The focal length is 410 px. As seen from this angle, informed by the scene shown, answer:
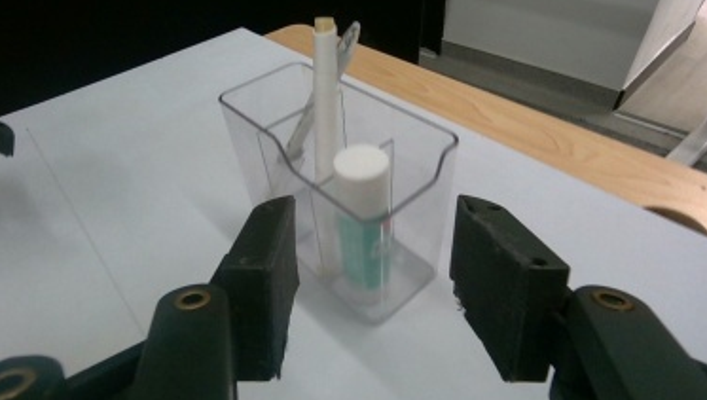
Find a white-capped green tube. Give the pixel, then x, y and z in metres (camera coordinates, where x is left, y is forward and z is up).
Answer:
[361, 228], at (-0.003, 0.181, -0.012)

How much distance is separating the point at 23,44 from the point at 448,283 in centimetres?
93.2

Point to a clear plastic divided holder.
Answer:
(251, 122)

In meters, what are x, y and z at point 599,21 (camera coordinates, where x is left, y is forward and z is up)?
(-0.806, 1.378, 0.584)

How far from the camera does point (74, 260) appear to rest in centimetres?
28.3

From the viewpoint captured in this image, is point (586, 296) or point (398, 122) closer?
point (586, 296)

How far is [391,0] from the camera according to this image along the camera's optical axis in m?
1.337

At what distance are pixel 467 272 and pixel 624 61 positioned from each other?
163.1 centimetres

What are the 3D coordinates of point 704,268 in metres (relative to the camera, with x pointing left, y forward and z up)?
(-0.209, 0.252, -0.041)

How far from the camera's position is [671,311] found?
0.232 meters

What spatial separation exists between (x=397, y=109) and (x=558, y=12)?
5.031 feet

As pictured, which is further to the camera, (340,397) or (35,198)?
(35,198)

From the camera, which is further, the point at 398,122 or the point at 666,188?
the point at 666,188

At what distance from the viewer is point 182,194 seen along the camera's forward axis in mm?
328

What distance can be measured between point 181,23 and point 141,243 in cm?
89.2

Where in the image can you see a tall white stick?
(323, 101)

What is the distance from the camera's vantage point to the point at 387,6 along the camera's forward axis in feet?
4.453

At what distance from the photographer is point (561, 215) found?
0.948 feet

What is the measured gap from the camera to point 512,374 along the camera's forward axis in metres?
0.078

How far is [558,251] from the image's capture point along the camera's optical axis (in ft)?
0.875
